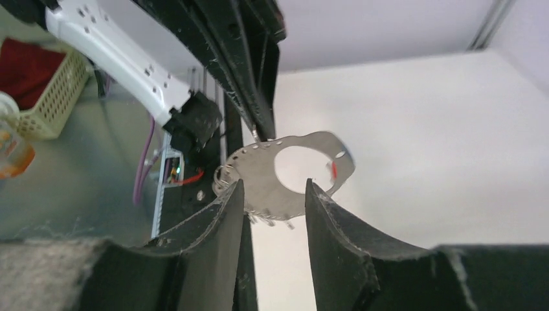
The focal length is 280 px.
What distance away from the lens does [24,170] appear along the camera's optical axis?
0.542 meters

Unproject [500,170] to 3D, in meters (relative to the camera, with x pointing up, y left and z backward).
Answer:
(-0.027, -0.422, -0.520)

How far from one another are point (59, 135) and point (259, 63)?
2.006 ft

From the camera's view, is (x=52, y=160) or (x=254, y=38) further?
(x=52, y=160)

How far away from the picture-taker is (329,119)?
61.4 centimetres

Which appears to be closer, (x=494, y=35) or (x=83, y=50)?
(x=83, y=50)

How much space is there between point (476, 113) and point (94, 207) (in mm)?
798

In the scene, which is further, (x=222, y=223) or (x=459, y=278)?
(x=222, y=223)

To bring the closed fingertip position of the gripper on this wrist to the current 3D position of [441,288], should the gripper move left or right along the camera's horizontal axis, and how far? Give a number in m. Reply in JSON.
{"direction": "right", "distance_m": 0.022}

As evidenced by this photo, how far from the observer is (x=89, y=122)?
2.069ft

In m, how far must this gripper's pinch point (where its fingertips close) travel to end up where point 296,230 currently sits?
0.333

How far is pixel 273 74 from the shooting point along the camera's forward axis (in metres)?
0.230

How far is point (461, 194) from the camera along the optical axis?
492mm

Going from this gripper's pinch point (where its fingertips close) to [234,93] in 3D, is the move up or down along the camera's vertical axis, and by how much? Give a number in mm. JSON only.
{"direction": "up", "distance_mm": 60}

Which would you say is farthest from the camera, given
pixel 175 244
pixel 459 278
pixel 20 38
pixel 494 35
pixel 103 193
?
pixel 494 35

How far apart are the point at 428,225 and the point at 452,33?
0.595 meters

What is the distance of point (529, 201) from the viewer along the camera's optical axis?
479 millimetres

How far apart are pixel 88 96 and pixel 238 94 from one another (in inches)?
26.32

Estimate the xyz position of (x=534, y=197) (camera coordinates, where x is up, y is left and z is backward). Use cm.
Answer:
(-7.3, -45.1, -48.3)

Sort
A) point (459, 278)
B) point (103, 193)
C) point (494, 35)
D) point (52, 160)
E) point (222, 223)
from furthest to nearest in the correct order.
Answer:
point (494, 35) > point (52, 160) > point (103, 193) > point (222, 223) > point (459, 278)

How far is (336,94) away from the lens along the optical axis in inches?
26.11

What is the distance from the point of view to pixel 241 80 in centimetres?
19.0

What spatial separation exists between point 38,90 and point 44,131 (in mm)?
141

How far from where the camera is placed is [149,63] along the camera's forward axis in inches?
16.27

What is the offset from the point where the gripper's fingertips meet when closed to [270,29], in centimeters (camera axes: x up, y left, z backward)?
(11.4, 0.3, -6.5)

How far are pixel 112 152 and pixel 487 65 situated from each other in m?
0.921

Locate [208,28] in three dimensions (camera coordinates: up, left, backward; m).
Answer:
(0.080, 0.043, -0.174)
